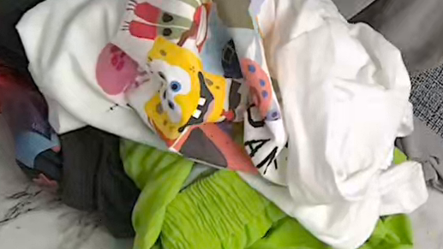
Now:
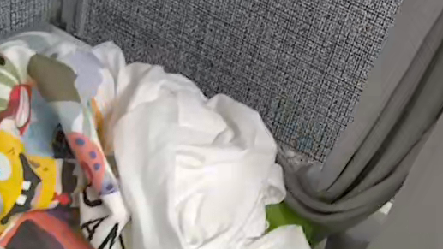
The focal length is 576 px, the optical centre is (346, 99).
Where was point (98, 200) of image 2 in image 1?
[262, 122]
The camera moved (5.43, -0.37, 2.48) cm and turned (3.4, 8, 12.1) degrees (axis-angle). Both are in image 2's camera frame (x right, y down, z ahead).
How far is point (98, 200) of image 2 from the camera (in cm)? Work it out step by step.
Same point in image 1: (262, 122)
Lens distortion: small, but non-square pixels can throw off triangulation
Depth by eye ≈ 35.9 cm
